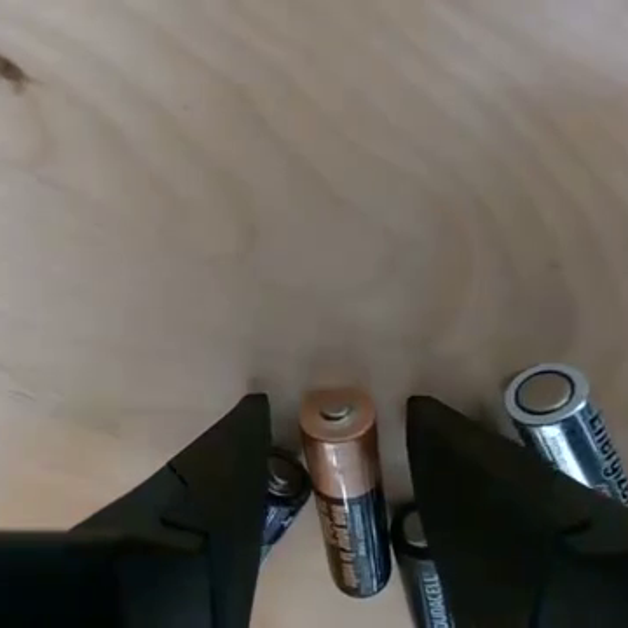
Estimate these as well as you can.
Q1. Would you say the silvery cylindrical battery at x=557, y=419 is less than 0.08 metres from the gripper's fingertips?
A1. Yes

